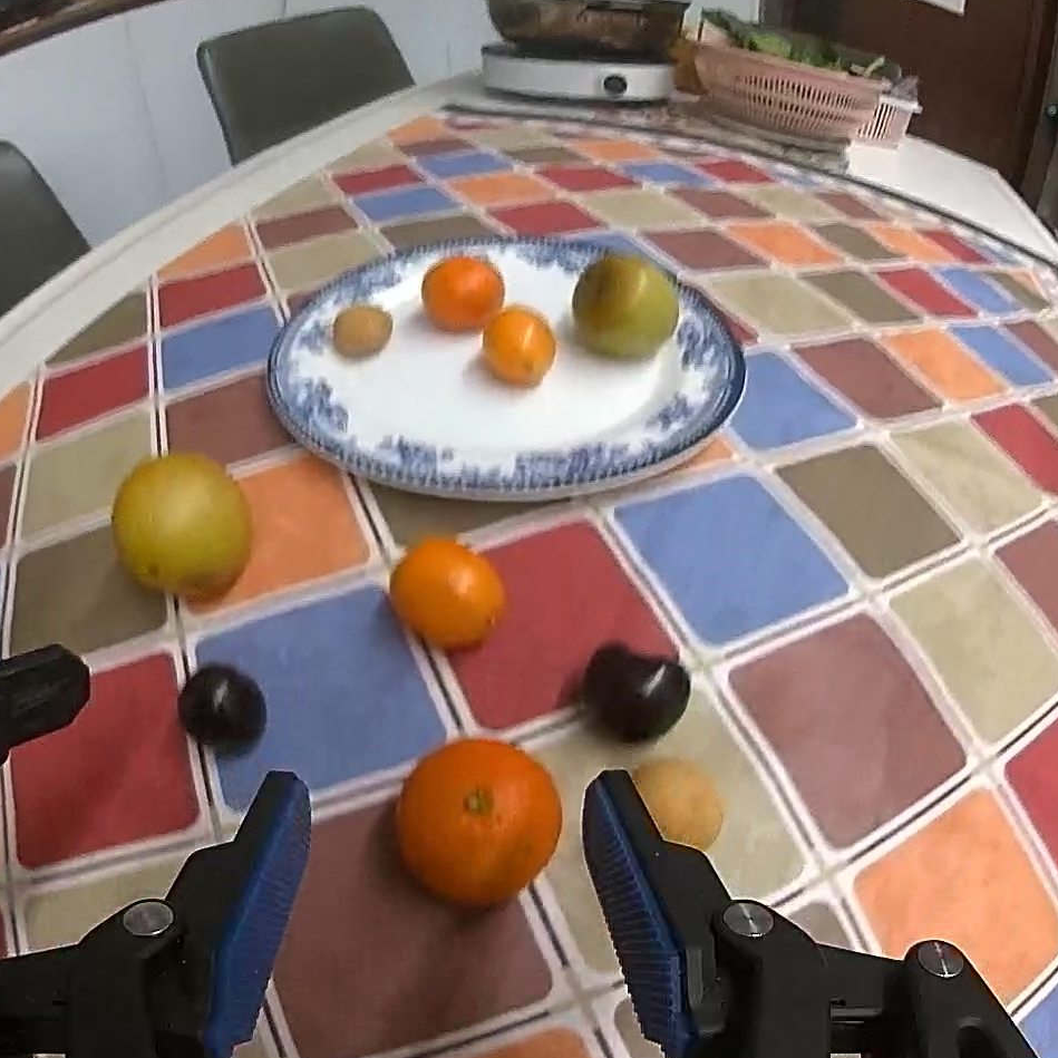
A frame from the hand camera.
Of the green apple at (624, 306) and the large orange at (476, 808), which lies nearer to the camera?
a) the green apple
b) the large orange
b) the large orange
Please work out how wide the large orange at (476, 808) is.
a) 15 centimeters
b) 2 centimeters
c) 4 centimeters
d) 8 centimeters
c) 4 centimeters
